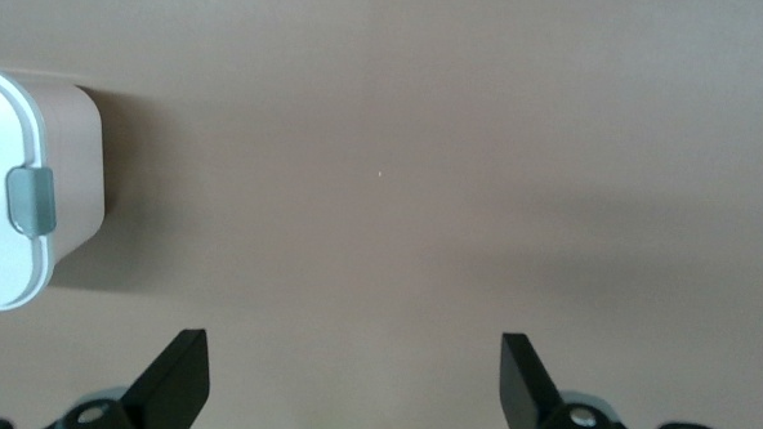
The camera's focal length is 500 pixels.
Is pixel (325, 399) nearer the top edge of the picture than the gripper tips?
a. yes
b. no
b. no
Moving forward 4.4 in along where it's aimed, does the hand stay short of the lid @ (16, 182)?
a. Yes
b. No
a. Yes
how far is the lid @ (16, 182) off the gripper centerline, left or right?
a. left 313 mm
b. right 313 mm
a. left 313 mm
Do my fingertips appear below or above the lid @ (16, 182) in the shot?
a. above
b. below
b. below
